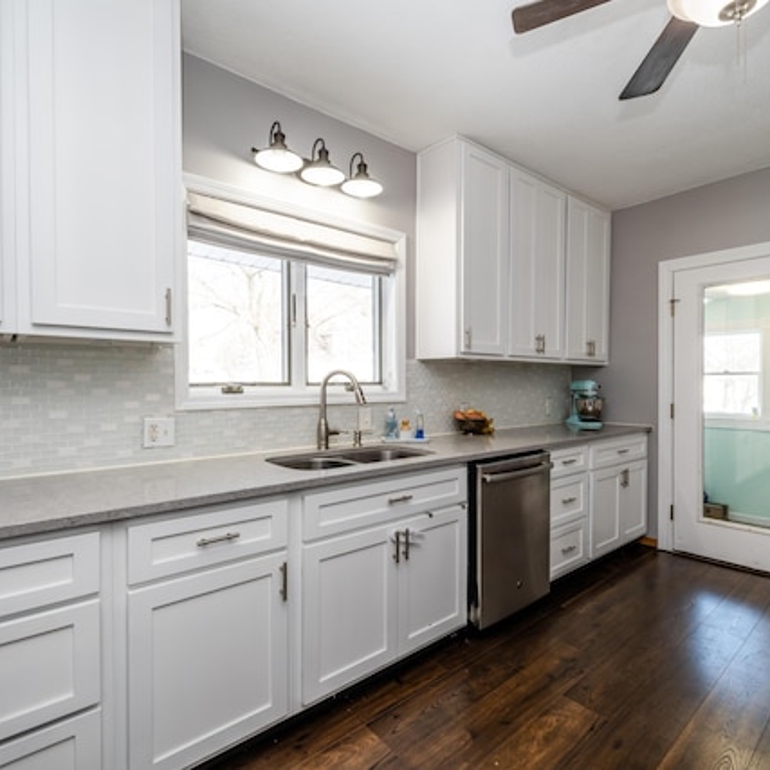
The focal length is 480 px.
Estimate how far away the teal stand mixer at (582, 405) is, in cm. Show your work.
Edge pixels: (584, 379), (584, 430)
True span ≈ 38.5 cm
Apparent span = 430 - 379 = 51 px
Distance from the camera = focal length * true span / apparent span = 480 * 38.5 / 51 = 362.4 cm
